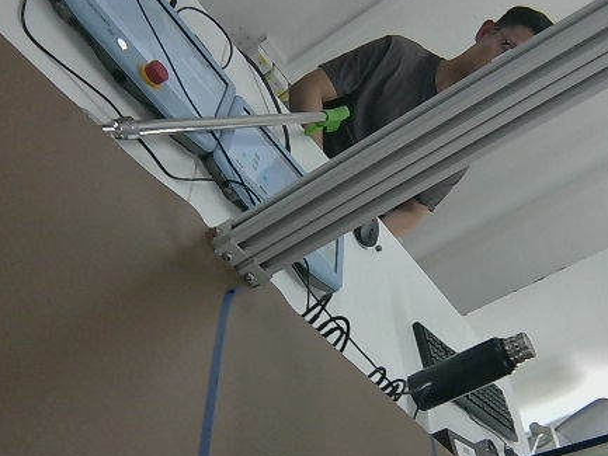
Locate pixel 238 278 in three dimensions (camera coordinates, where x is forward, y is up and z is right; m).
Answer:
(0.633, -0.049, -0.063)

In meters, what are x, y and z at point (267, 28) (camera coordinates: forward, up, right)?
(2.462, 0.732, -0.132)

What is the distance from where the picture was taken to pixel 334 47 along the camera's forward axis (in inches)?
98.28

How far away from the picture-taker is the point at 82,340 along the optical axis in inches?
17.87

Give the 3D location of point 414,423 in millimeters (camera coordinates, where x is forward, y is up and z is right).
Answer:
(738, -226, 128)

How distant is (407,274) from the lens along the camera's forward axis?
4.221ft

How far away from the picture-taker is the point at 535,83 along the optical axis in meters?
0.51

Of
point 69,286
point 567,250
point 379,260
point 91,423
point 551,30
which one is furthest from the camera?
point 567,250

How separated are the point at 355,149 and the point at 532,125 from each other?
0.491ft

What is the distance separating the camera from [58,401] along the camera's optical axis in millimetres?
410

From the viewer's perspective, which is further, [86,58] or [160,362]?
[86,58]

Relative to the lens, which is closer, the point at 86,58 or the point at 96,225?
the point at 96,225

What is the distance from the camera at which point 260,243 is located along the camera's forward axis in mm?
616

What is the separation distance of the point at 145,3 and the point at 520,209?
77.69 inches

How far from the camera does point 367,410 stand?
67.7cm

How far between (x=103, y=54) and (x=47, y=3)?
0.308 ft

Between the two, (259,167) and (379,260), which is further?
(379,260)

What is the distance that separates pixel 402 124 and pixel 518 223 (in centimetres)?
218.6

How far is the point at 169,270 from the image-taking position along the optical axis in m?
0.57

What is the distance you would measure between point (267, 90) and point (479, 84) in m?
0.81

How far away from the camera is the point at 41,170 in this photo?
0.52 metres

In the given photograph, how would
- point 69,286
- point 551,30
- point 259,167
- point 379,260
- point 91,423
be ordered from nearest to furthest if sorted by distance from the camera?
1. point 91,423
2. point 69,286
3. point 551,30
4. point 259,167
5. point 379,260

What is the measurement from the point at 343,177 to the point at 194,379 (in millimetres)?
211
